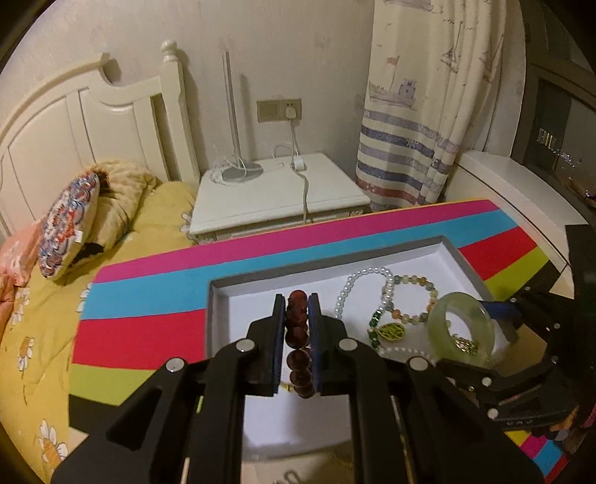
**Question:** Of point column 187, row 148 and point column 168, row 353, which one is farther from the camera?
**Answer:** point column 187, row 148

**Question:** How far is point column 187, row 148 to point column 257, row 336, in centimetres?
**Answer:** 84.6

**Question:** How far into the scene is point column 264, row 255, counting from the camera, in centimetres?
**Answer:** 28.5

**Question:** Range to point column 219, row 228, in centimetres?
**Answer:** 58.1

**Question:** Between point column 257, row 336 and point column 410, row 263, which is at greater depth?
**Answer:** point column 410, row 263

